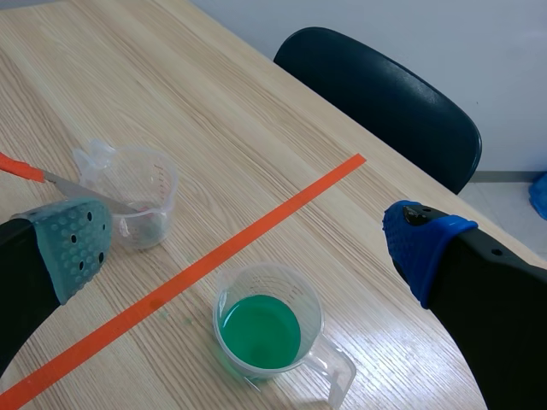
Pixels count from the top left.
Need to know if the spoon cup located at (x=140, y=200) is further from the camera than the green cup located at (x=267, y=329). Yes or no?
Yes

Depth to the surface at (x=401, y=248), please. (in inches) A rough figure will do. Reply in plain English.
Along the camera's viewing axis, the surface at (x=401, y=248) is 4 in out.

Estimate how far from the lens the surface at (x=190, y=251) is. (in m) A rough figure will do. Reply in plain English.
The estimated depth of the surface at (x=190, y=251) from the camera is 0.39 m.

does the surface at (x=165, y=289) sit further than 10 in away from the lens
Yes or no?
Yes

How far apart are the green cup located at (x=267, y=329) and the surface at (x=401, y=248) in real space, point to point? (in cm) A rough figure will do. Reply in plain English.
A string stretched from the green cup located at (x=267, y=329) to the surface at (x=401, y=248) would measure 26 cm.

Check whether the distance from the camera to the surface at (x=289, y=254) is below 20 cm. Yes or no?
No

